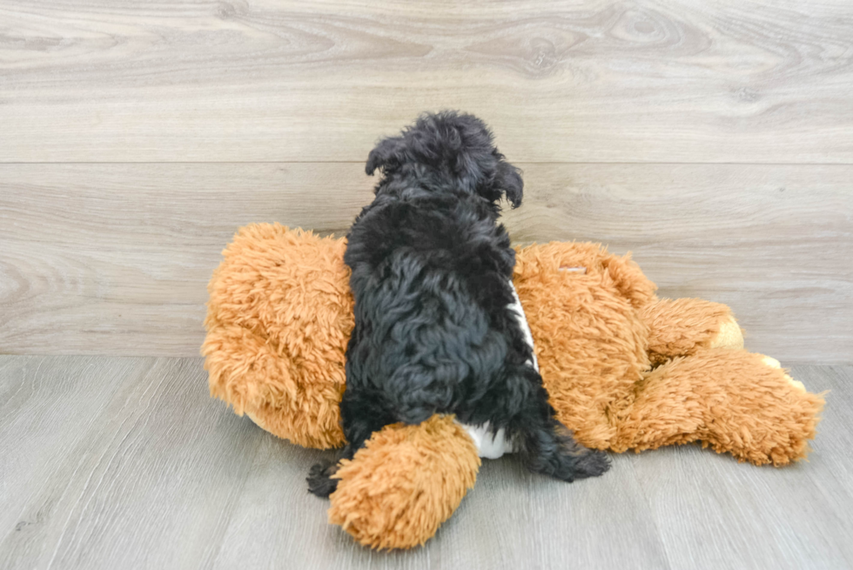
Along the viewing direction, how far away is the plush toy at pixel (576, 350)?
approx. 27.4 inches

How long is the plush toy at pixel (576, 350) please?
approx. 22.8 inches

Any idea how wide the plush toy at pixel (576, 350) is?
approx. 11.2 inches

